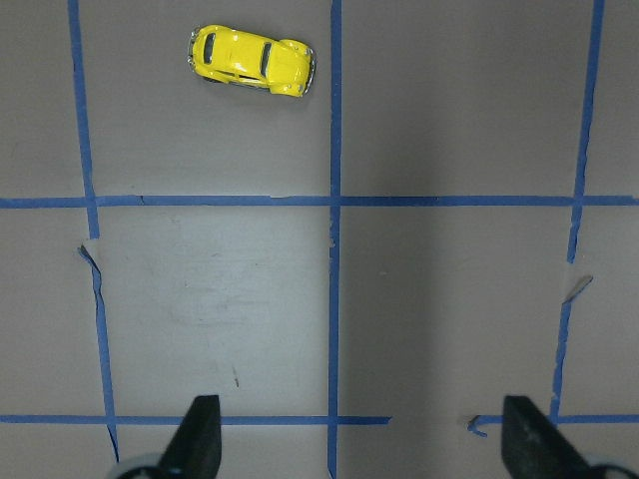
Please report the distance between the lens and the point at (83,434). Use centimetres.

50.6 centimetres

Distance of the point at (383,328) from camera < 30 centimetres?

nope

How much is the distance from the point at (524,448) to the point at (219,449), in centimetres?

9.1 centimetres

